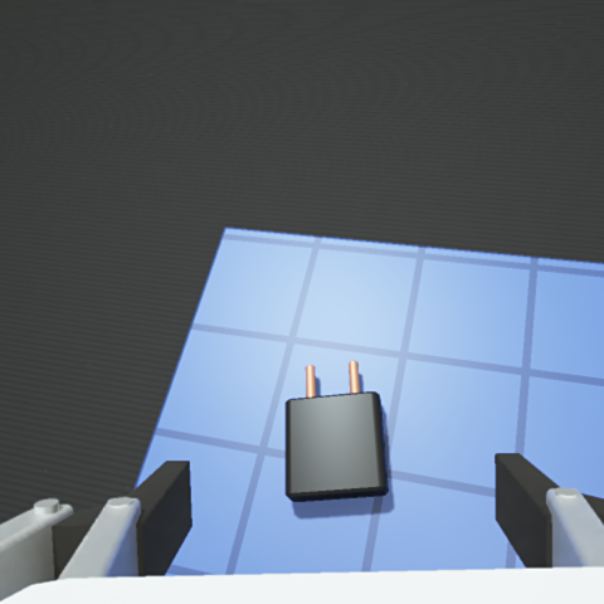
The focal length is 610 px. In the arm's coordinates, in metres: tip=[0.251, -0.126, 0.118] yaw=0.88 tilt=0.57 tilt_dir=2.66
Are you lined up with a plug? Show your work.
Plug: at (335, 443)
Spot straight below the gripper: (374, 537)
Offset right in the picture ≈ -0.013 m
Offset up in the picture ≈ 0.035 m
Picture right, in the arm's axes = (cos(yaw), sin(yaw)) = (cos(0.88), sin(0.88)) = (0.637, 0.771)
Picture up, in the arm's axes = (-sin(yaw), cos(yaw)) = (-0.771, 0.637)
Move = offset right × picture right + offset up × picture up = -0.013 × (0.637, 0.771) + 0.035 × (-0.771, 0.637) = (-0.035, 0.012) m
Goal = tip + move = (0.251, -0.126) + (-0.035, 0.012) = (0.216, -0.114) m
Length of the move = √((-0.035)² + 0.012²) = 0.037 m
Lined up (within 0.02 m)? 0.037 ≥ 0.02, so no
